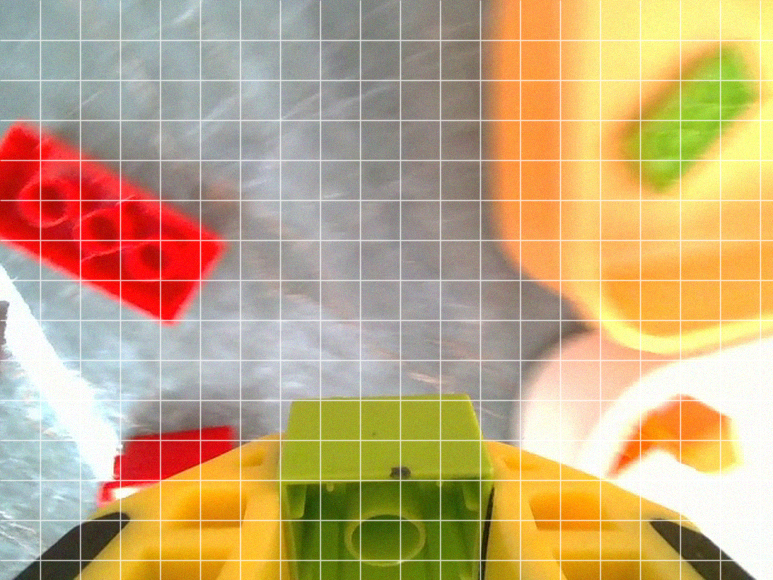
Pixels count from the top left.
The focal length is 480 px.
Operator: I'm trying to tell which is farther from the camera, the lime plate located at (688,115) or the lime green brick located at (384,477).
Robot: The lime plate.
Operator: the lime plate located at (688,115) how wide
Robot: 3.1 centimeters.
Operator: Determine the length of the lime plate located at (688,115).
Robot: 6.5 centimeters.
